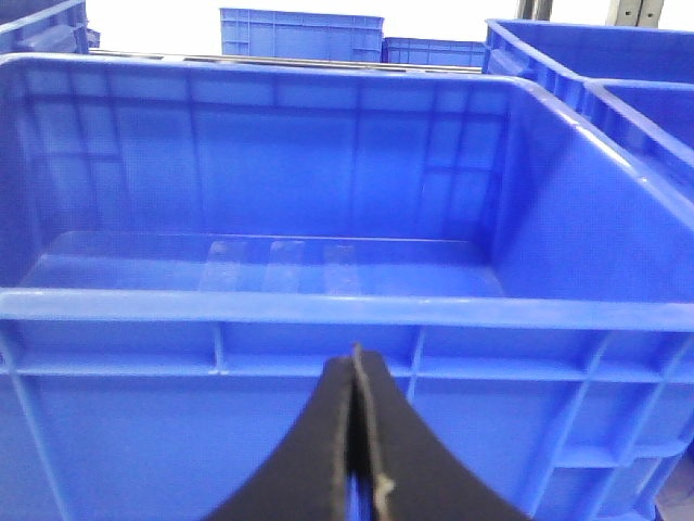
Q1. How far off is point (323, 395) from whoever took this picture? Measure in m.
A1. Roughly 0.094 m.

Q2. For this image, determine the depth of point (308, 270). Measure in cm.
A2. Roughly 44.9 cm.

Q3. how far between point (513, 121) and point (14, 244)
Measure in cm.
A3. Roughly 40.1 cm.

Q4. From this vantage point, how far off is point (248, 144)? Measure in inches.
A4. Roughly 17.4 in.

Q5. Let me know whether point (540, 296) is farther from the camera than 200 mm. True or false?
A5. True.

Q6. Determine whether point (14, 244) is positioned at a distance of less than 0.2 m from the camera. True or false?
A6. False.

